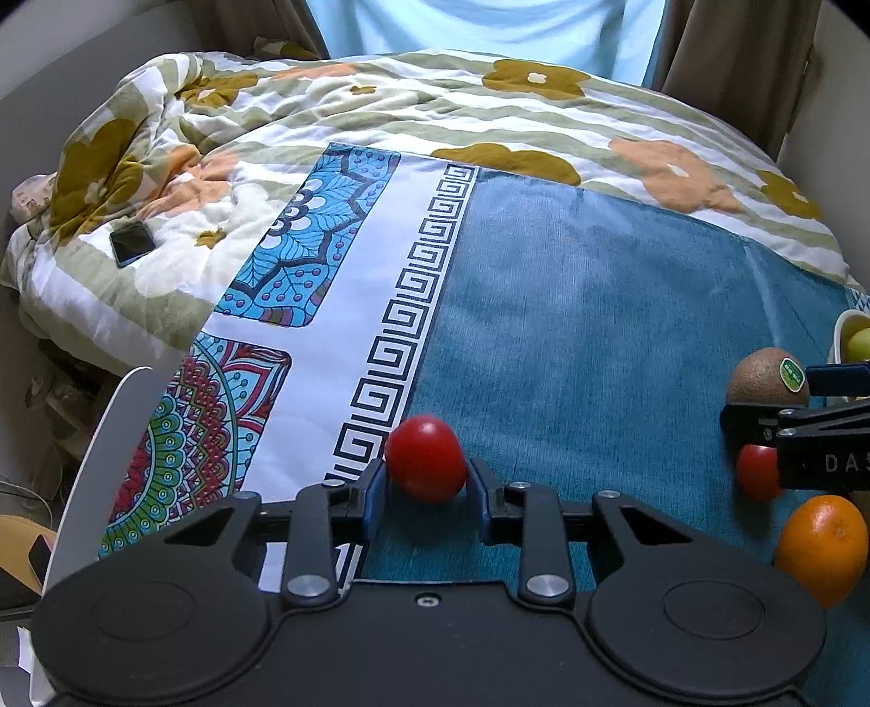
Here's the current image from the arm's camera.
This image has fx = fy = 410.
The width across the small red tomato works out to 35 mm.
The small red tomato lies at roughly 148 mm from the camera.
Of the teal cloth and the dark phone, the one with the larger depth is the dark phone.
